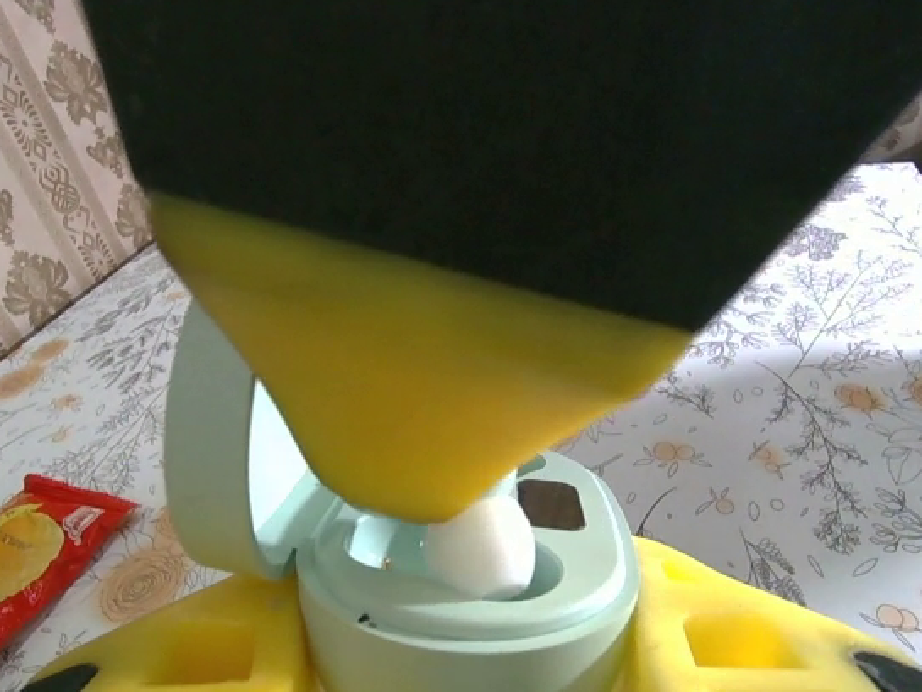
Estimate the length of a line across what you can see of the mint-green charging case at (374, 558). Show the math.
Physical size: about 4.8 cm
Edge pixels: (166, 471), (620, 661)
Size in the image = sqrt((620 - 166)^2 + (661 - 471)^2) = 492 px
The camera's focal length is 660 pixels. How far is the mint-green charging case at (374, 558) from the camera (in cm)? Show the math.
Distance = focal length * physical size / size in the image = 660 * 4.8 / 492 = 6.4 cm
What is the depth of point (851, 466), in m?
0.307
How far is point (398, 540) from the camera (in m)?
0.076
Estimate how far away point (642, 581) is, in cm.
7.4
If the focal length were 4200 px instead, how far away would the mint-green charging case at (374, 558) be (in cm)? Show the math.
Distance = focal length * physical size / size in the image = 4200 * 4.8 / 492 = 41.0 cm
